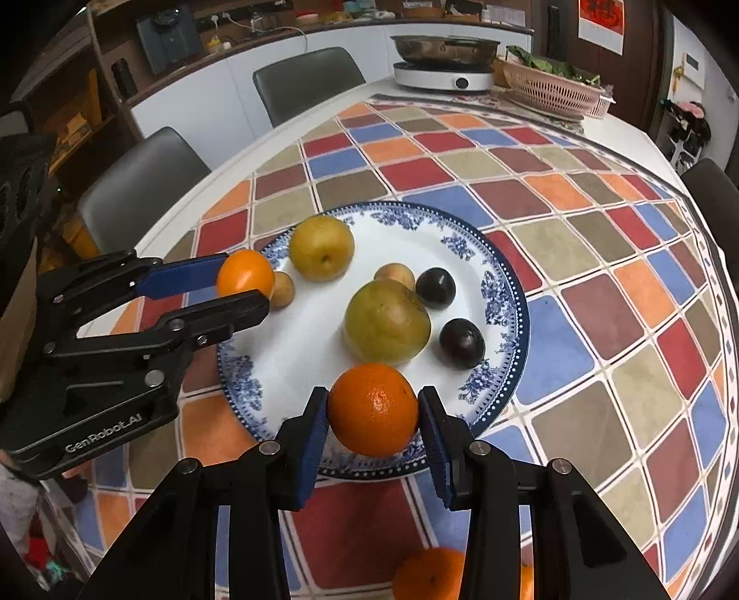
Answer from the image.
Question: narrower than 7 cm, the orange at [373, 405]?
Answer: yes

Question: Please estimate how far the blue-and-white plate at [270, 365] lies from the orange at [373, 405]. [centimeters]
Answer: 10.4

